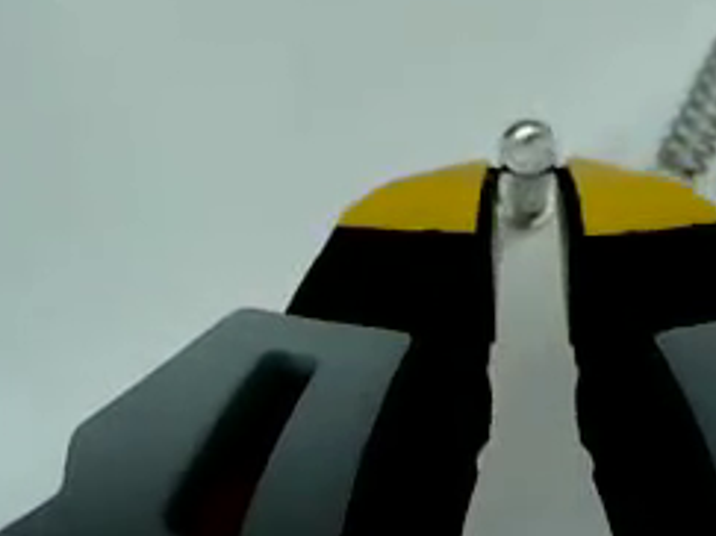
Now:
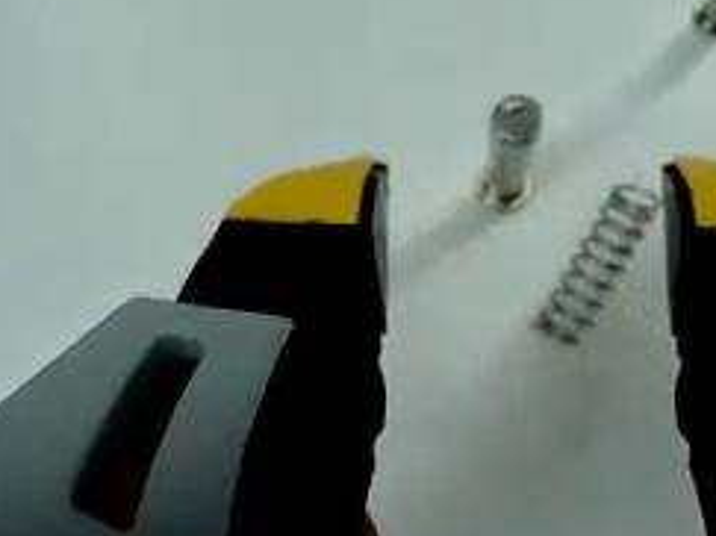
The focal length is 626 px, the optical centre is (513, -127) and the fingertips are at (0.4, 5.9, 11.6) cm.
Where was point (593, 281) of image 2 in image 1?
[702, 133]
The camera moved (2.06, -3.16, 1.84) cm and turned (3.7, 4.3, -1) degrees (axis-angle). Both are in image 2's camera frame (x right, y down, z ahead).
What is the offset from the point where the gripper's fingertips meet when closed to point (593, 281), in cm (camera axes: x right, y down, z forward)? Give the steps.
In image 1: (702, 133)
Lens distortion: too large to triangulate
Depth by eye ≈ 15.0 cm
Right of the camera ≈ 2.3 cm
Down from the camera ≈ 11.6 cm
Offset = (right, down, depth) − fingertips = (2.3, 11.6, 15.0) − (0.4, 5.9, 11.6) = (1.9, 5.7, 3.4) cm
If I closed now, would that point be between the fingertips? no
